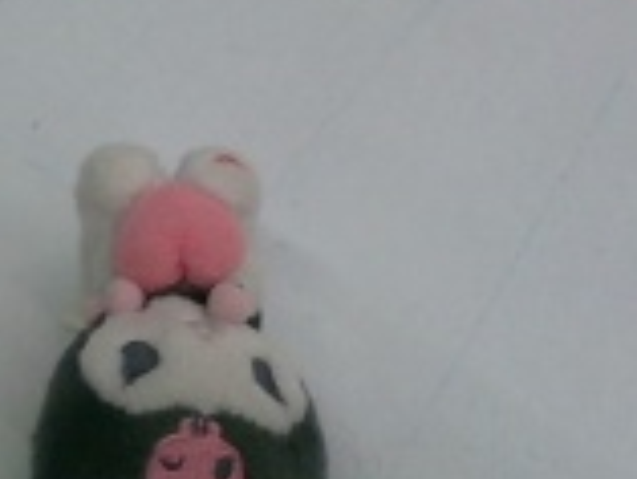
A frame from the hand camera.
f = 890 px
Operator: Taking 10 cm as the threshold, is the spot at x=509, y=383 beyond it from the camera? (Y/N)
Robot: Y
Operator: Between the spot at x=403, y=83 and the spot at x=115, y=367, which is at greater depth?
Robot: The spot at x=403, y=83
Operator: How far apart, point to point, are the spot at x=509, y=383 and the spot at x=115, y=200?
Robot: 11.4 cm
Operator: the spot at x=115, y=200 further than 8.7 cm from cam
(Y/N)
Robot: Y
Operator: Relative to the camera, is the spot at x=196, y=399 nearer than the spot at x=436, y=38? (Y/N)
Robot: Y
Operator: the depth at the spot at x=375, y=452?
Robot: 22.4 cm
